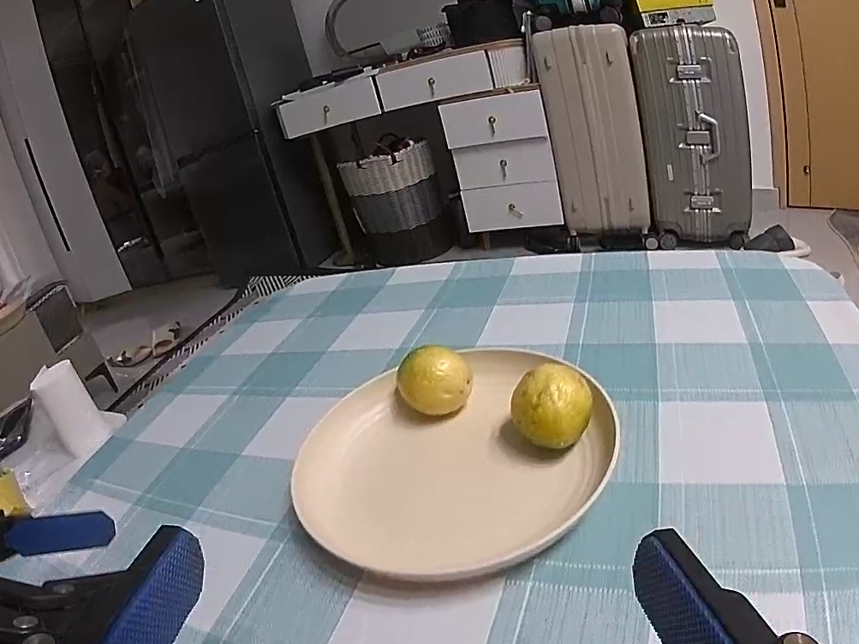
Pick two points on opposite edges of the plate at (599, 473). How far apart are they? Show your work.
Physical span ≈ 19.8 cm
Opposite edges: (299, 521), (616, 412)
Apparent span = √((616 − 299)² + (521 − 412)²) = 335 px
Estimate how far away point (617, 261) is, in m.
0.535
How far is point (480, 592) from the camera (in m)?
0.253
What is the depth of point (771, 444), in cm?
27.4
